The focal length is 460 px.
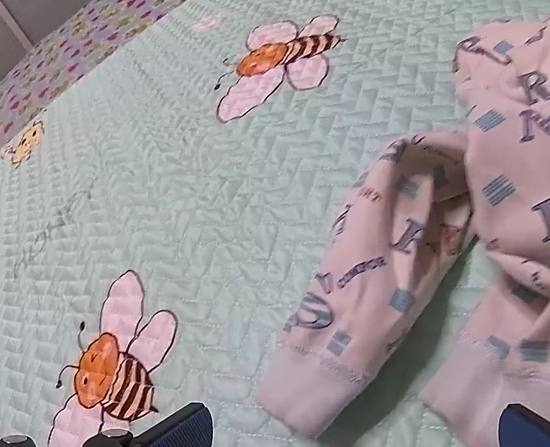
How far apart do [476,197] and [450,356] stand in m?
0.073

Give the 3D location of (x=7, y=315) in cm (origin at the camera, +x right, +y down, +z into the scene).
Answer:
(-26.9, 7.7, 39.5)

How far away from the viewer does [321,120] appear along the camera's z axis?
0.356 meters

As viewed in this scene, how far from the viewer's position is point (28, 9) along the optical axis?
188.2cm

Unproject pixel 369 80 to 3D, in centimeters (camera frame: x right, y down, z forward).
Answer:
(7.4, -12.1, 36.6)

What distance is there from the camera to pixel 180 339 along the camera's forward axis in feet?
0.908

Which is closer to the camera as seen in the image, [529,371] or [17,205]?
[529,371]

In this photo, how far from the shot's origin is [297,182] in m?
0.321

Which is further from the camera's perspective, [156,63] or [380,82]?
[156,63]

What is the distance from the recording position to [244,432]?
8.64 inches

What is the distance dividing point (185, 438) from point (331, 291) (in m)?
0.102

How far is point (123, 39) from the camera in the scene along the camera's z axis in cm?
79.0

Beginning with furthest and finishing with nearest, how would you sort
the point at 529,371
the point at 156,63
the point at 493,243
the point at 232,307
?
1. the point at 156,63
2. the point at 232,307
3. the point at 493,243
4. the point at 529,371

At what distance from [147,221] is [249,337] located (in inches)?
6.31

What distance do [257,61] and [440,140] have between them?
0.984 feet

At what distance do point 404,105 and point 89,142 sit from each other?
1.258ft

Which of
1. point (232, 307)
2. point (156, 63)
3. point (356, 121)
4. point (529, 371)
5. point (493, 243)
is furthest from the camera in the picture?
point (156, 63)

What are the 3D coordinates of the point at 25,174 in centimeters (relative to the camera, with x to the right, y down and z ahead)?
(-35.6, -8.1, 58.4)

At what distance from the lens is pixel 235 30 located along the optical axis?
0.557 metres

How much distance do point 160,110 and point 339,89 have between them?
8.52 inches

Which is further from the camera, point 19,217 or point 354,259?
point 19,217

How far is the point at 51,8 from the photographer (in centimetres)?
194.4

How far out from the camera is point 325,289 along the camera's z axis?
205 mm
